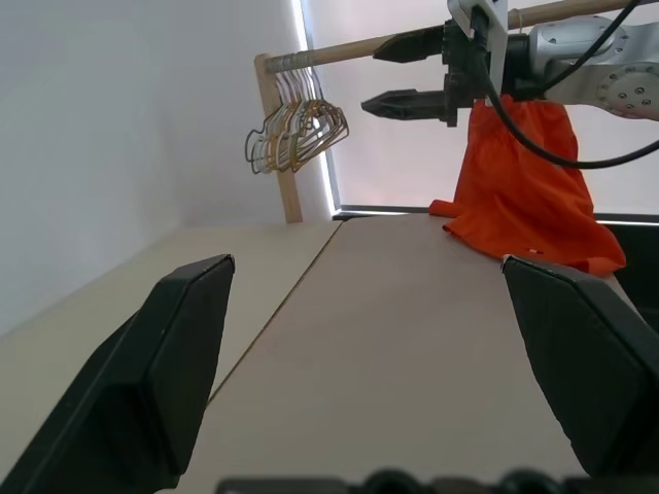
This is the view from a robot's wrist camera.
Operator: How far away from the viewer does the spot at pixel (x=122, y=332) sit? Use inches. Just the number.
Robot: 2.6
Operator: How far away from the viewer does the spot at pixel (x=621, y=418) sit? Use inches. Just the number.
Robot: 2.5
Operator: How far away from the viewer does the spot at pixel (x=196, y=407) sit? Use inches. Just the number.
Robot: 3.0
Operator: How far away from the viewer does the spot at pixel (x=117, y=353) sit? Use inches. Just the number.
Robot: 2.5
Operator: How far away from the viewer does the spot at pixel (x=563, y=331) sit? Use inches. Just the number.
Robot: 3.1
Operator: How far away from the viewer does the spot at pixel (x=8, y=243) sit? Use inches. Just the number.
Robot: 21.3
